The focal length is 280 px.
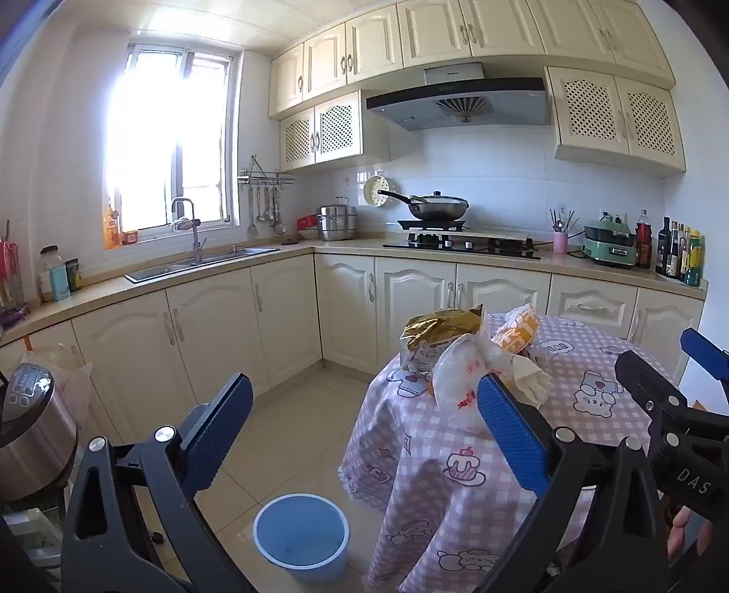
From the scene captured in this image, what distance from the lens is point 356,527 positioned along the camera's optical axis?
721 mm

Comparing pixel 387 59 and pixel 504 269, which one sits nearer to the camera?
pixel 504 269

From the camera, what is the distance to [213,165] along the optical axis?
1.614 metres

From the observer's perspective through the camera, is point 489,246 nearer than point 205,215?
Yes

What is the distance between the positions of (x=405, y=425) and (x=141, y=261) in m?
1.606

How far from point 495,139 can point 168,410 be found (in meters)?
2.190

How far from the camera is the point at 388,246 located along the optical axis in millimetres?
1363

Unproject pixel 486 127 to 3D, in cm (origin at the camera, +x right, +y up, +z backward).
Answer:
(73.1, 101.9, -135.7)

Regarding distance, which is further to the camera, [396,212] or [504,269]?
[396,212]

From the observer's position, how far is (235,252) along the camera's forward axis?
1.578 metres

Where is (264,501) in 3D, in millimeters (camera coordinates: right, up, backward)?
(-375, -768, -806)

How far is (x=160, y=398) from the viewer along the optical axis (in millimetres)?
886

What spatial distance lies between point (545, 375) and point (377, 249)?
43.03 inches

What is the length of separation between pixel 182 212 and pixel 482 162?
184.3 cm

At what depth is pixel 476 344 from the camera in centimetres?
32.3

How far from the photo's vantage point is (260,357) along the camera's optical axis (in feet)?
4.412

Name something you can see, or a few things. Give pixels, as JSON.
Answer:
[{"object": "blue bin", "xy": [301, 538]}]

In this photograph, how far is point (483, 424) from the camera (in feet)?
0.953
